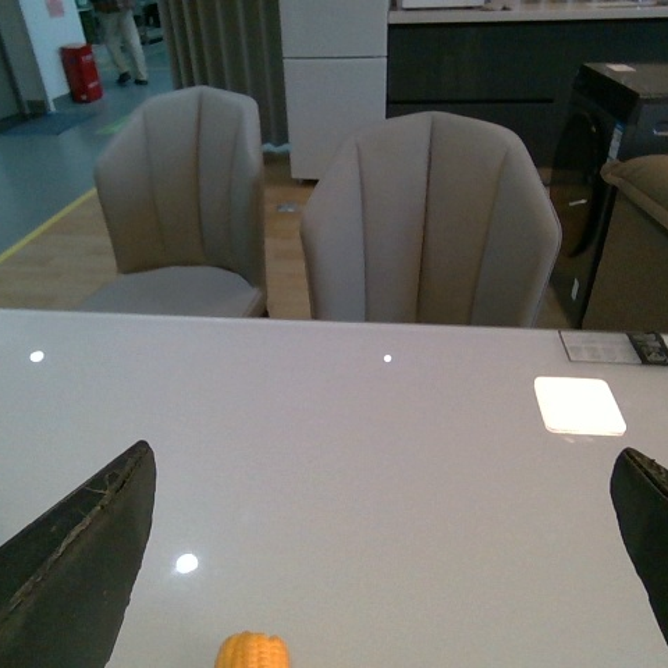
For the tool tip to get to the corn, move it 67 mm left, 285 mm down and 136 mm forward.
